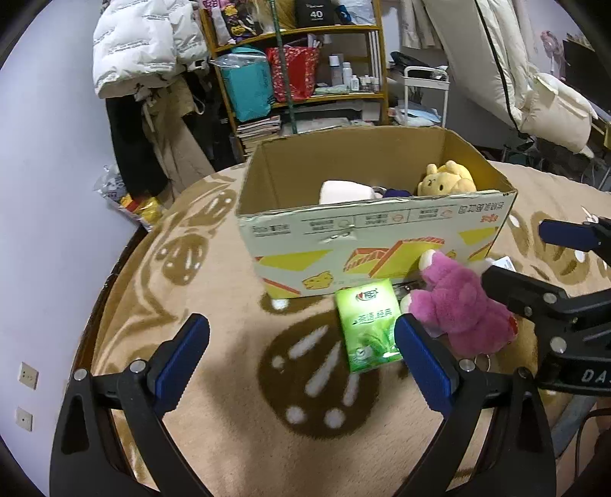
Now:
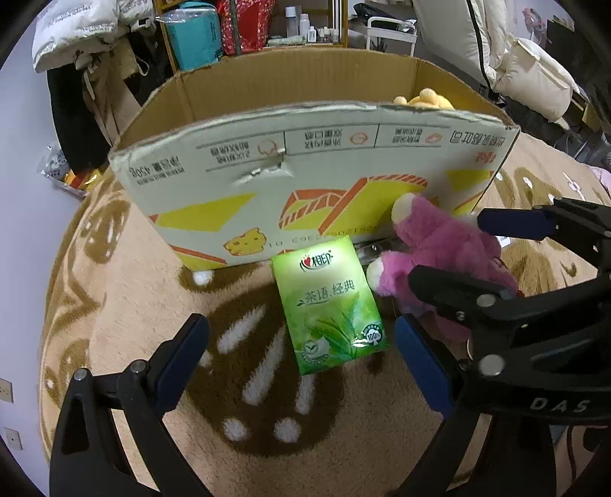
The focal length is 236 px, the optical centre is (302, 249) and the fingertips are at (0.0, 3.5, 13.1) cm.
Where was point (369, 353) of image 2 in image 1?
[398, 359]
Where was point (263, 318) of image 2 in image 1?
[325, 334]
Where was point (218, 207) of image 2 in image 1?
[306, 255]
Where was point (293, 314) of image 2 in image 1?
[349, 330]
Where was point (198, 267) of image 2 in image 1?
[278, 295]
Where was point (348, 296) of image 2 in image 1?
[387, 319]
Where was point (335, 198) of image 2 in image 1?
[381, 253]
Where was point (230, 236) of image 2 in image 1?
[309, 275]
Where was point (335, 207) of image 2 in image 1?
[381, 259]
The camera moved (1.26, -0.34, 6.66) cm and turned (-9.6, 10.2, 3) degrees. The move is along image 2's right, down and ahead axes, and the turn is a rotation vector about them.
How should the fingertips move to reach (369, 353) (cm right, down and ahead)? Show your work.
Same point in image 1: (398, 359)
Lens distortion: too large to triangulate
Depth ≈ 11.6 cm
Right of the camera ≈ 3.6 cm
Down from the camera ≈ 5.7 cm
Offset = (right, down, depth) - fingertips = (3.6, 5.7, 11.6) - (0.0, 3.5, 13.1) = (3.6, 2.2, -1.5) cm
Is that point where the fingertips would close? maybe
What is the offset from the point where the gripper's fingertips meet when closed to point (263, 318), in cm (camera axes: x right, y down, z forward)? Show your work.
Same point in image 1: (325, 334)
Lens distortion: too large to triangulate
Depth ≈ 15.0 cm
Right of the camera ≈ -2.6 cm
Down from the camera ≈ 4.5 cm
Offset = (right, down, depth) - fingertips = (-2.6, 4.5, 15.0) - (0.0, 3.5, 13.1) = (-2.6, 1.0, 1.9) cm
Is that point where the fingertips would close? no
